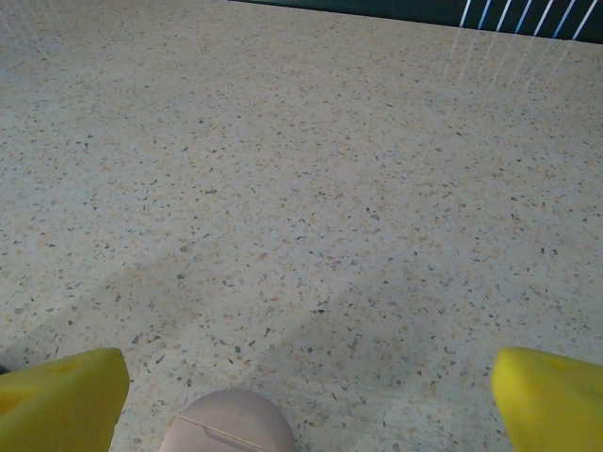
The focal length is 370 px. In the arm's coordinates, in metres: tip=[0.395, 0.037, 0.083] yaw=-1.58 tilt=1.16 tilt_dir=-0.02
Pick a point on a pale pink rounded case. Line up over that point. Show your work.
Pale pink rounded case: at (231, 427)
Spot straight below the gripper: (302, 429)
Gap right in the picture ≈ -0.026 m
Gap up in the picture ≈ -0.004 m
Picture right, in the arm's axes = (cos(yaw), sin(yaw)) = (cos(-1.58), sin(-1.58)) = (-0.009, -1.000)
Picture up, in the arm's axes = (-sin(yaw), cos(yaw)) = (1.000, -0.009)
Move = gap right × picture right + gap up × picture up = -0.026 × (-0.009, -1.000) + (-0.004) × (1.000, -0.009) = (-0.004, 0.026) m
New position = tip + move = (0.395, 0.037) + (-0.004, 0.026) = (0.391, 0.063) m
Distance to move = √((-0.004)² + 0.026²) = 0.026 m
Already lined up (within 0.02 m)? 0.026 ≥ 0.02, so no
